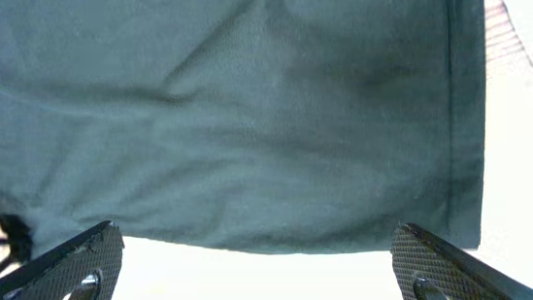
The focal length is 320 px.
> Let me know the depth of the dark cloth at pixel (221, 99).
0.258 m
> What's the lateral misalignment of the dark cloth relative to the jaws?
Left: 0.029 m
